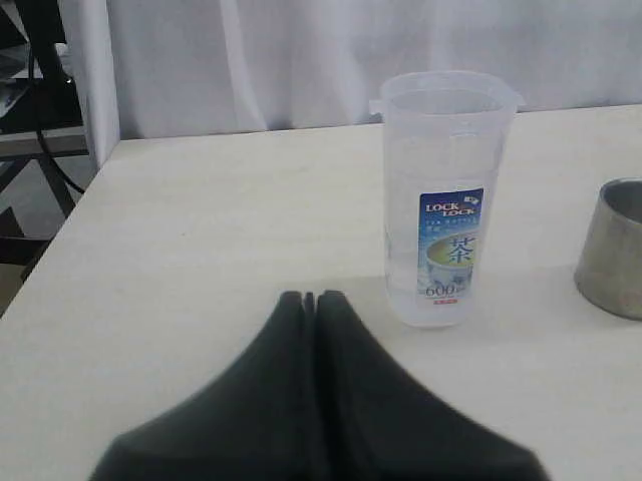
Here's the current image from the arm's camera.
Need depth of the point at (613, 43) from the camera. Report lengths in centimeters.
64.6 cm.
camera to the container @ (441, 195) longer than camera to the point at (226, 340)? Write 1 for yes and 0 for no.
0
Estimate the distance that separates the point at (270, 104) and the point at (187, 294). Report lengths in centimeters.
33.0 cm.
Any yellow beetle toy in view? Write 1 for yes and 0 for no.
0
